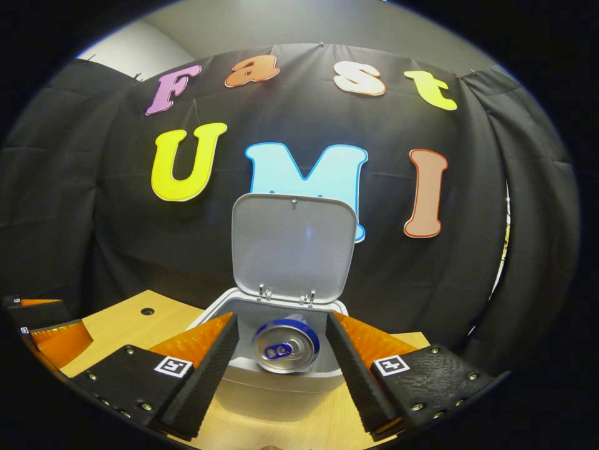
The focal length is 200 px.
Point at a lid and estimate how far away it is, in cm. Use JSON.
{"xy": [292, 236], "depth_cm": 28.3}
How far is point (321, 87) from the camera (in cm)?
46.1
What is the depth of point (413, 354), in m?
0.063
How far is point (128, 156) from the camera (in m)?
0.578
